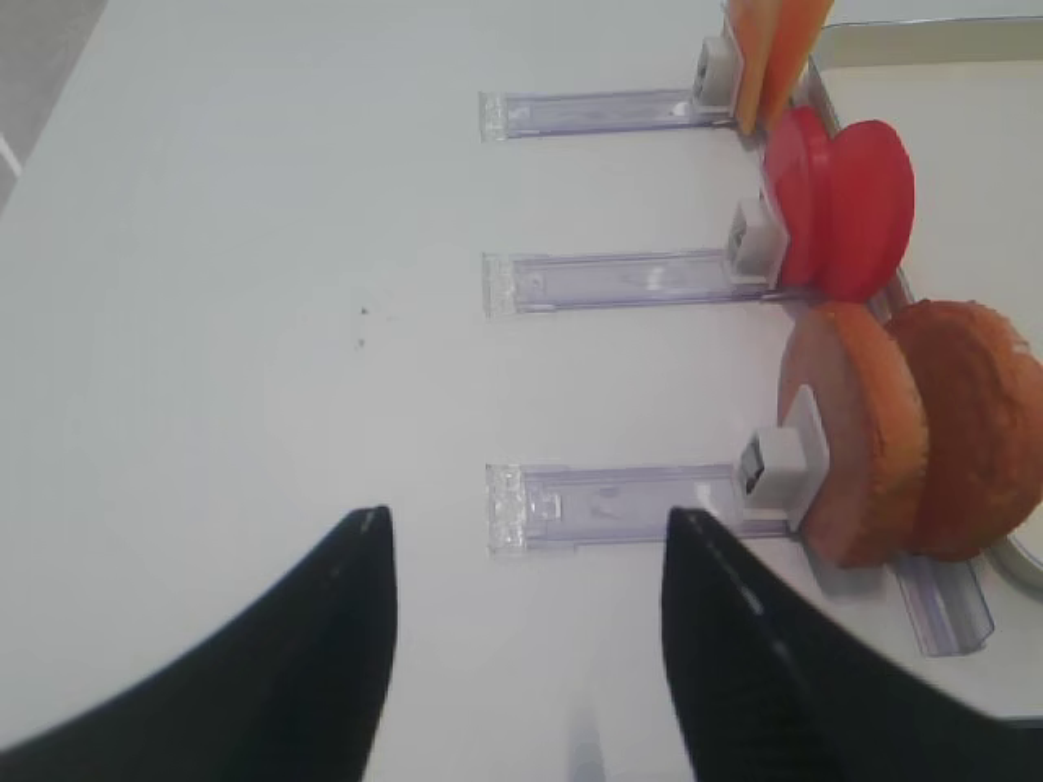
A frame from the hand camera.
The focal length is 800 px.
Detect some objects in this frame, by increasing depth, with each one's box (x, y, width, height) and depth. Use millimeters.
brown toy bread: [777, 303, 150, 264]; 254 mm
brown toy bread: [888, 301, 155, 259]; 266 mm
clear plastic strip: [487, 464, 507, 193]; 343 mm
red toy tomato: [764, 108, 150, 193]; 360 mm
clear plastic strip: [482, 249, 325, 69]; 420 mm
white tray: [808, 18, 235, 699]; 492 mm
clear plastic strip: [479, 90, 254, 52]; 503 mm

